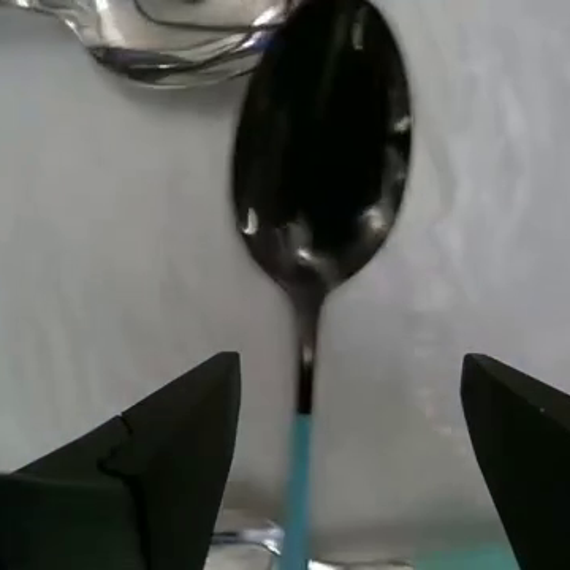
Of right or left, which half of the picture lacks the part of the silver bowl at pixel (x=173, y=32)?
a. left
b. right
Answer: b
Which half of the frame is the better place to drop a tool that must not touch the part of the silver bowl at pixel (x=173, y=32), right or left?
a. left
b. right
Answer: b
